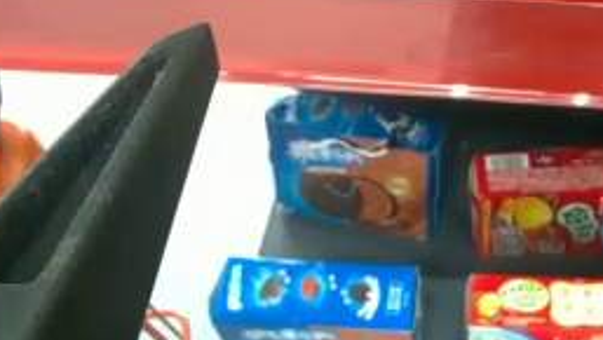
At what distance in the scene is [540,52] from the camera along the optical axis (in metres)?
0.235

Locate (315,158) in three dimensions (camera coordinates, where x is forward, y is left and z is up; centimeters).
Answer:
(60.3, -1.3, 1.0)

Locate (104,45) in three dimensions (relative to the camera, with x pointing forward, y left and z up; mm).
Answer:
(272, 65, 42)

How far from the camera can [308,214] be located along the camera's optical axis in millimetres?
656

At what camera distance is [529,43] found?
234 millimetres

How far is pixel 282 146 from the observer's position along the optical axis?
60.6 centimetres

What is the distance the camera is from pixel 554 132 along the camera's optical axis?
1.868 feet

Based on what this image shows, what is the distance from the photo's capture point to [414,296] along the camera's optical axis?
51.2 centimetres

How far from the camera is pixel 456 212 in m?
0.623

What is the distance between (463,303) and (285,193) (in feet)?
0.570

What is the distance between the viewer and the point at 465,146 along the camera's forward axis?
23.23 inches

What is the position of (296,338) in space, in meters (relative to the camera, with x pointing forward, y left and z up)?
(0.530, 0.000, -0.111)

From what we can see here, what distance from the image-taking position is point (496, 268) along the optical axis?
0.598 m
